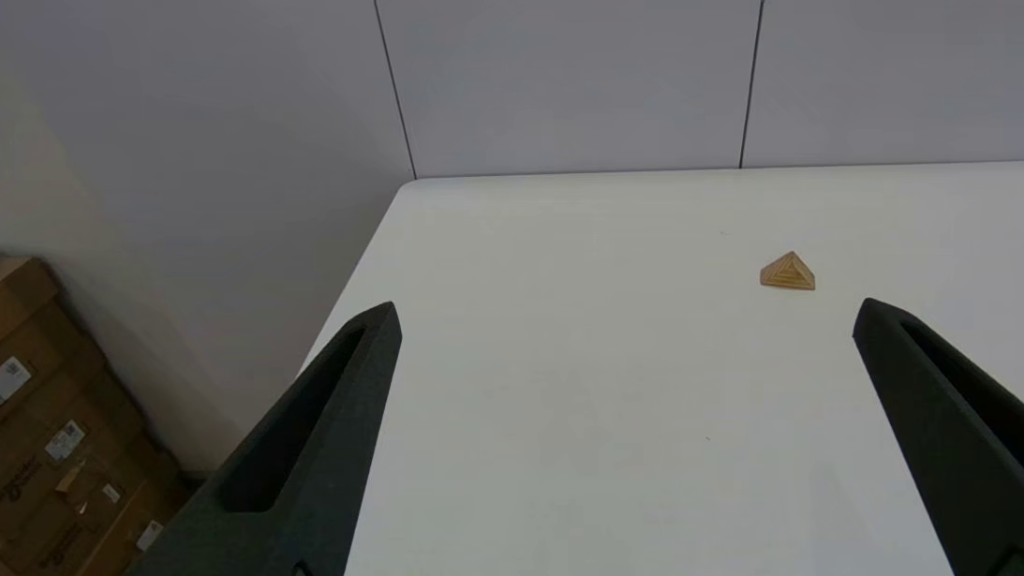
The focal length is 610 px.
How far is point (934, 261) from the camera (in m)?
0.570
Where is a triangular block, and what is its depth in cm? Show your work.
Pixel: (787, 272)
Opposite edges: (764, 267), (811, 271)
Size in pixels = √((811 - 764)² + (271 - 267)²) = 47 px
True size ≈ 4.1 cm
Depth = focal length × true size / size in pixels = 610 × 4.1 / 47 = 53.2 cm
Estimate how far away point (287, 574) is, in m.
0.070
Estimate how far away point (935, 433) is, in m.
0.094
